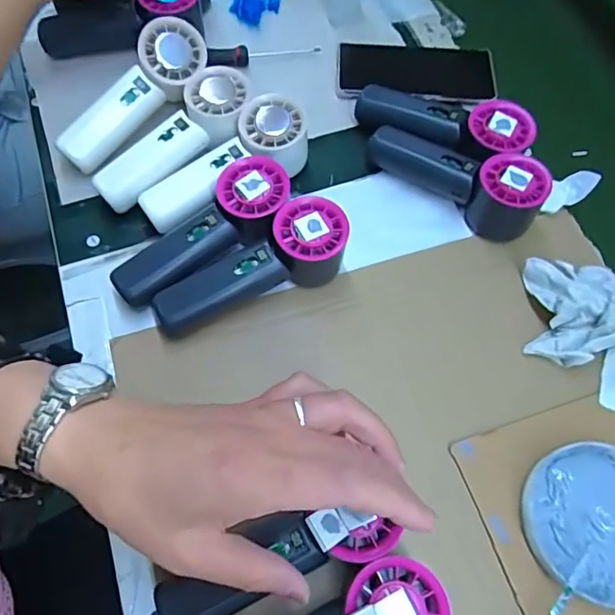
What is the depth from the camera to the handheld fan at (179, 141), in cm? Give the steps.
Edges: (110, 207), (244, 76)
Actual span across the line of sight ≈ 16.2 cm
Span in pixels = √((244 − 110)² + (207 − 76)²) = 187 px
Focal length ≈ 510 px
Depth = focal length × actual span ÷ span in pixels = 510 × 16.2 ÷ 187 = 44.2 cm
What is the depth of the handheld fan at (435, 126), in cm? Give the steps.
Edges: (355, 115), (537, 134)
Actual span across the line of sight ≈ 16.6 cm
Span in pixels = √((537 − 355)² + (134 − 115)²) = 183 px
Depth = focal length × actual span ÷ span in pixels = 510 × 16.6 ÷ 183 = 46.3 cm
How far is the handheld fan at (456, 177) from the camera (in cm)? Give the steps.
Edges: (367, 152), (552, 190)
Actual span across the line of sight ≈ 16.3 cm
Span in pixels = √((552 − 367)² + (190 − 152)²) = 189 px
Depth = focal length × actual span ÷ span in pixels = 510 × 16.3 ÷ 189 = 44.0 cm
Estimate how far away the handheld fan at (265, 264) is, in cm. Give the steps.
Edges: (167, 336), (344, 212)
Actual span across the line of sight ≈ 16.9 cm
Span in pixels = √((344 − 167)² + (336 − 212)²) = 216 px
Depth = focal length × actual span ÷ span in pixels = 510 × 16.9 ÷ 216 = 39.9 cm
